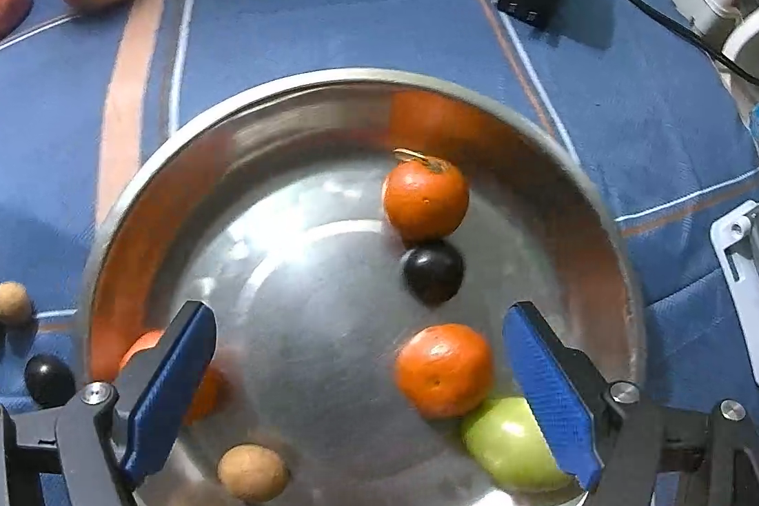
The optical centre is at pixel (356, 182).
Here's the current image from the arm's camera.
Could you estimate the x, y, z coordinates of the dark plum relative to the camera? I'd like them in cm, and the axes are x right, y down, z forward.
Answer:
(3.1, 3.1, 16.6)
